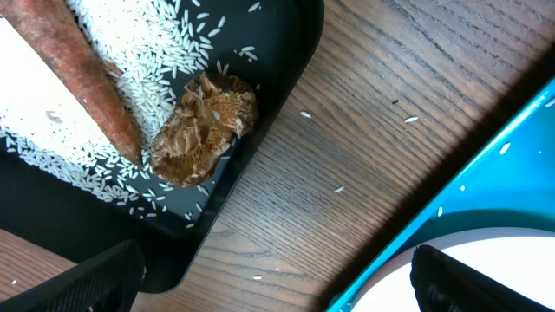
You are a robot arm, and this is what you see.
**For someone facing the lens head-on, which arm, right or left, could reach the teal tray at (498, 194) without crossing their body? Answer in JSON.**
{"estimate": "left"}

**Relative to the black tray at (55, 215), is steering to the right a move away from or toward it? Answer in JSON.**
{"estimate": "away from"}

**Ignoring the half of the frame that the sausage at (41, 20) is missing from, which half remains to look at, left or right? Answer in JSON.**
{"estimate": "left"}

